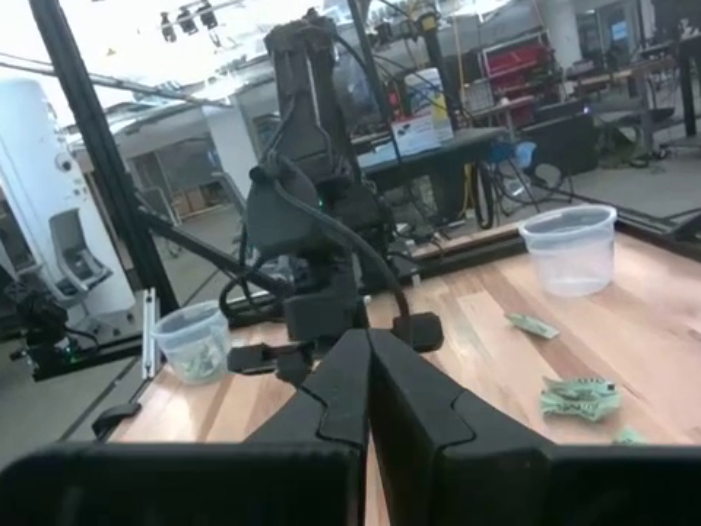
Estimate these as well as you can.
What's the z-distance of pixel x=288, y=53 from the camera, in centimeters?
About 51.0 centimeters.
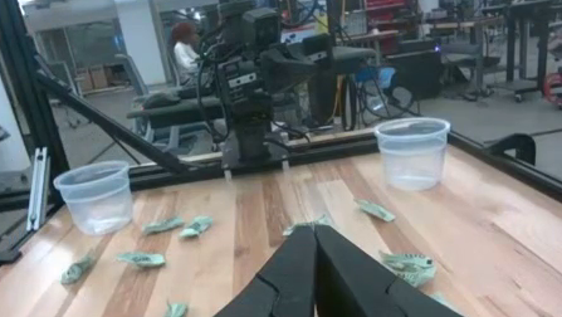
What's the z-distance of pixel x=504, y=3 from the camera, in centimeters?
About 392.9 centimeters.
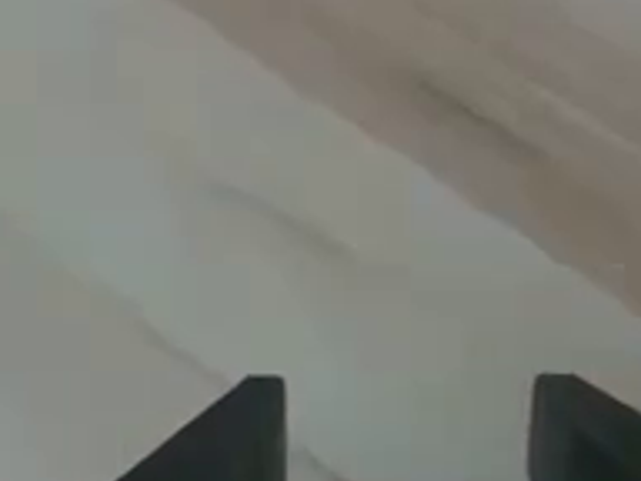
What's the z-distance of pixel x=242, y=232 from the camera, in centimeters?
About 16.5 centimeters.
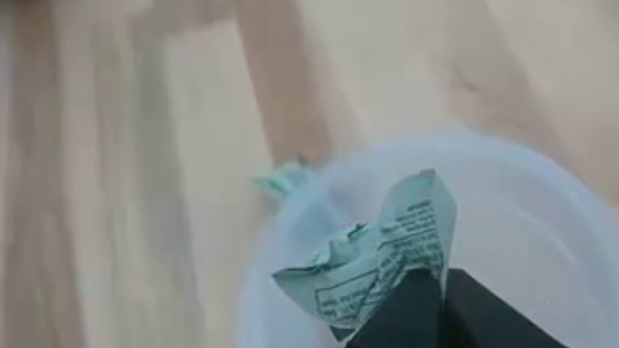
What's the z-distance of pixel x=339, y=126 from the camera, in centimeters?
About 30.4 centimeters.
